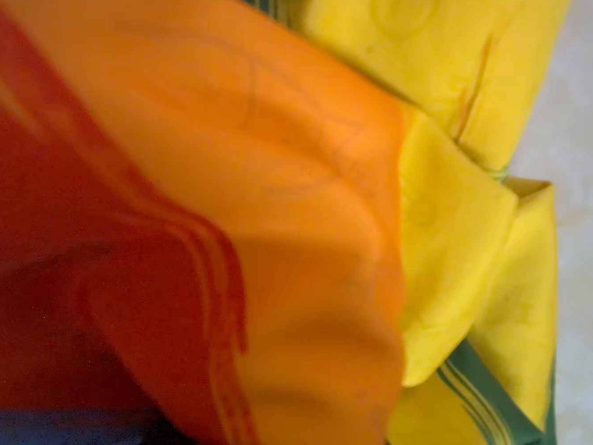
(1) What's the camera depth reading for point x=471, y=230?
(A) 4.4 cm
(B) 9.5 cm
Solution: B
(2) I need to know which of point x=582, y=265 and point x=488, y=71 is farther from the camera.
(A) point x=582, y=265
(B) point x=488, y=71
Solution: A
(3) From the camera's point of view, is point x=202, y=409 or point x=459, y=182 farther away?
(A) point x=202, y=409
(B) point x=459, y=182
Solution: B
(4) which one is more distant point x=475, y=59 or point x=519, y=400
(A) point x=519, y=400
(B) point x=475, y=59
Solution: A
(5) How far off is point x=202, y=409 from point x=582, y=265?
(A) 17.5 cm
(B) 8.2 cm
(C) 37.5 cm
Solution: A
